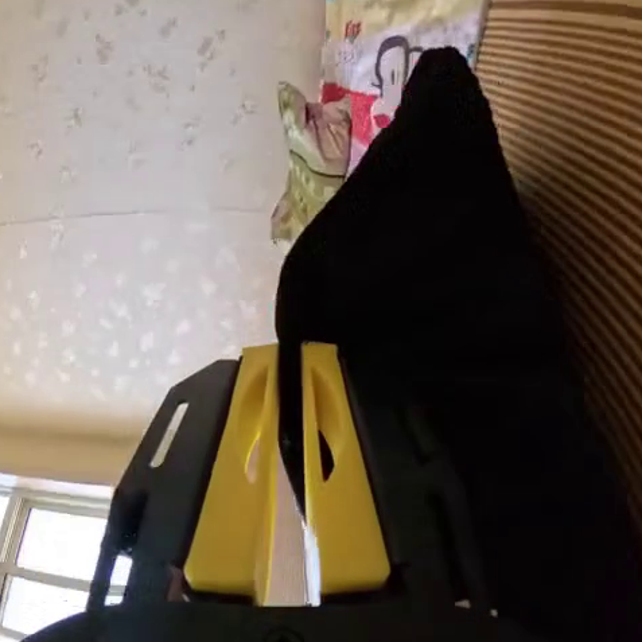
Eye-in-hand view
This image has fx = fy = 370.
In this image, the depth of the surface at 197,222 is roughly 1.210 m.
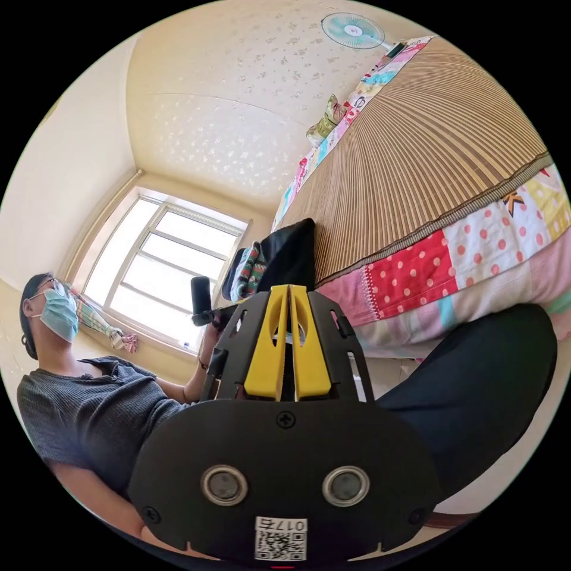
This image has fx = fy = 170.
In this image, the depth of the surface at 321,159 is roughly 0.810 m.
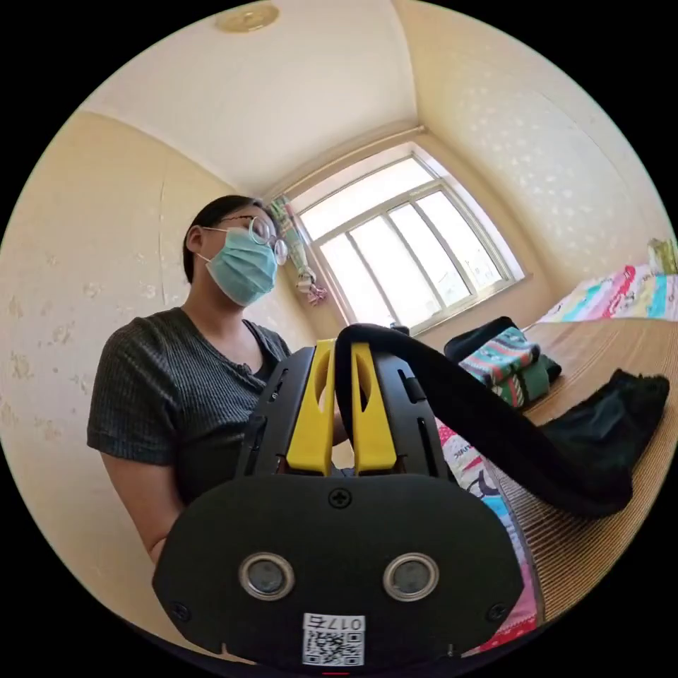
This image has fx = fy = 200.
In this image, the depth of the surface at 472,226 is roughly 1.621 m.
